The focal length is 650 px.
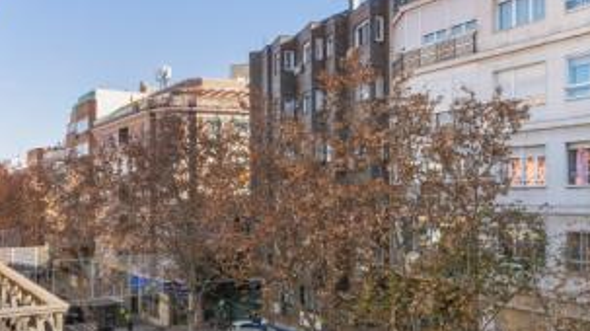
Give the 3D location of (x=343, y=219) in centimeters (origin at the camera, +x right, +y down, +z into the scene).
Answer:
(146, 159, 1920)

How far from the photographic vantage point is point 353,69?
62.0 feet

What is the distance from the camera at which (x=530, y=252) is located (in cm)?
1690

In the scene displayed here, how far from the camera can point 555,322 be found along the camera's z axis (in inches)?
541

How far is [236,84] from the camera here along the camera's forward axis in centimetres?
5434

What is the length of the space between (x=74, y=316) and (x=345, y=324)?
86.3ft

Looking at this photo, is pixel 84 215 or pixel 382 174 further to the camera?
pixel 84 215

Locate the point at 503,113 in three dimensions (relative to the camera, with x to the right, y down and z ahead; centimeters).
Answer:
(533, -133, 1628)

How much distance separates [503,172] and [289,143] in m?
7.96

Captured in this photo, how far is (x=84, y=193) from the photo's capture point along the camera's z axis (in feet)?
140

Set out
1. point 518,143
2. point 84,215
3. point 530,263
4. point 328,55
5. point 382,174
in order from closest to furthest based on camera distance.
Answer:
point 530,263 → point 518,143 → point 382,174 → point 328,55 → point 84,215

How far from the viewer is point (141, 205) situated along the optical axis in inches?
1351

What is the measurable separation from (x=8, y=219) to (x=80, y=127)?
563 inches

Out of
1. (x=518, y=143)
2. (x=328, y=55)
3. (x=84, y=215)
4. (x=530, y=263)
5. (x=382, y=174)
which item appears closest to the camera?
(x=530, y=263)

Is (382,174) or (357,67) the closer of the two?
(357,67)

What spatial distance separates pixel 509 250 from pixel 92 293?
30913 millimetres

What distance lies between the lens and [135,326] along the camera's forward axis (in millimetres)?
42553

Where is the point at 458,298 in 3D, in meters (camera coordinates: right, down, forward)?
(4.20, 3.43, 16.28)

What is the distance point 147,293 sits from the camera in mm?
43567

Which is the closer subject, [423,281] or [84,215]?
[423,281]

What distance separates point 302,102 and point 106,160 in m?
11.5

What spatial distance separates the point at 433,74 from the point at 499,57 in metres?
3.01

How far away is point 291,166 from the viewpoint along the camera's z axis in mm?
20472
